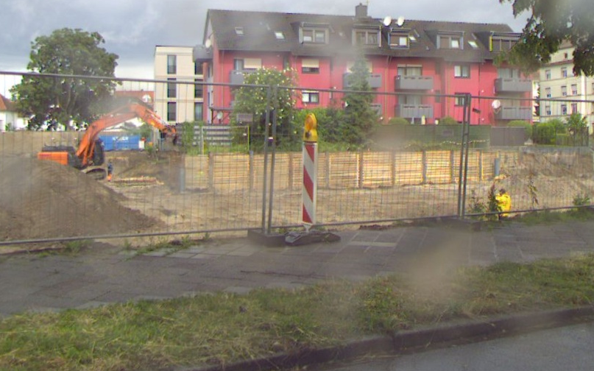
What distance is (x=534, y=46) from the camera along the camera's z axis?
977 cm

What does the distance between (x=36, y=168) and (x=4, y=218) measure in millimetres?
3202

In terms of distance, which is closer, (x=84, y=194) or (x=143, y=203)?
(x=84, y=194)

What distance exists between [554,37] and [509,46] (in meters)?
0.60

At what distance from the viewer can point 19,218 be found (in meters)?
27.8

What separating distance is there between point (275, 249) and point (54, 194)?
21987 mm

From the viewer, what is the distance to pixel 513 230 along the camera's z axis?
10.5 metres

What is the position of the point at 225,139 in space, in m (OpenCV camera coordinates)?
(-5.29, -3.27, 53.32)

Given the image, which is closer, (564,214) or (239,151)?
(564,214)

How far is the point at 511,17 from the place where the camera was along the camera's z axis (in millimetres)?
9854

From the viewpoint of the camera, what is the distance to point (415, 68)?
73.7 m

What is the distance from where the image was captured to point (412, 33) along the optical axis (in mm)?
75217

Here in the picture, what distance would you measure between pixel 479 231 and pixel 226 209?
25.0 m

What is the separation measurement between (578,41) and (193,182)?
37.6m

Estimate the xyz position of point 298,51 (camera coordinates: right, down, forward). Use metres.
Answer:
(0.17, -12.25, 67.96)

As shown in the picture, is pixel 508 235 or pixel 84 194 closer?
pixel 508 235

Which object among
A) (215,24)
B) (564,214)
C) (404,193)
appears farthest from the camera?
(215,24)

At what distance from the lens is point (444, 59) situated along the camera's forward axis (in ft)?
240

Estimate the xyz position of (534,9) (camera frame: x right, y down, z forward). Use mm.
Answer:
(3231, -2294, 9771)

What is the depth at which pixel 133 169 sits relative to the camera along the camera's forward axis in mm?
56647

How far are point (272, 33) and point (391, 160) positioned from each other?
69.3 ft

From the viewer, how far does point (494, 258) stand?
26.3ft

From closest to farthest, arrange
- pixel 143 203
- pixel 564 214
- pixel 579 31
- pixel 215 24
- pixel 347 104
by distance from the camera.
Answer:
pixel 579 31 → pixel 564 214 → pixel 143 203 → pixel 347 104 → pixel 215 24
